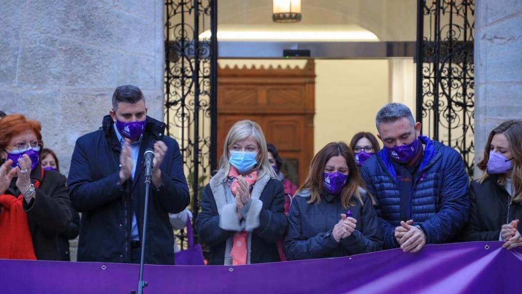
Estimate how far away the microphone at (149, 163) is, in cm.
429.7
